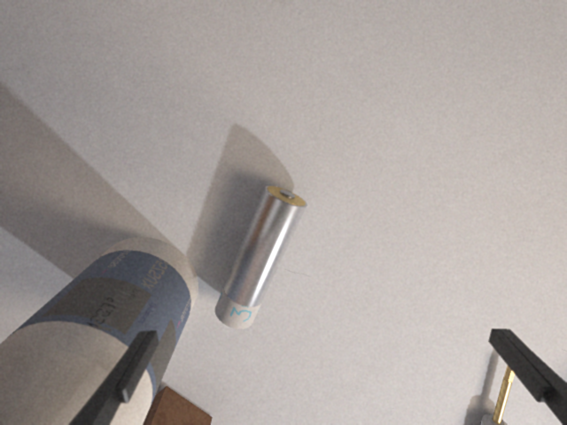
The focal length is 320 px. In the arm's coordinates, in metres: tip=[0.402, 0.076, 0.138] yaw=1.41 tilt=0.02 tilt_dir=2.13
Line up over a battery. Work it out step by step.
Battery: at (260, 256)
Going straight down, the gripper lands at: (306, 241)
Offset right in the image: about -0.022 m
Offset up in the image: about 0.004 m
Image right, in the arm's axes = (cos(yaw), sin(yaw)) = (cos(1.41), sin(1.41)) = (0.160, 0.987)
Image up, in the arm's axes = (-sin(yaw), cos(yaw)) = (-0.987, 0.160)
Move = offset right * image right + offset up * image up = -0.022 * (0.160, 0.987) + 0.004 * (-0.987, 0.160) = (-0.007, -0.021) m
Target = tip + move = (0.402, 0.076) + (-0.007, -0.021) = (0.395, 0.055) m
Distance to move = sqrt((-0.007)^2 + (-0.021)^2) = 0.022 m
Lined up before the move (within 0.02 m)? 0.022 >= 0.02, so no
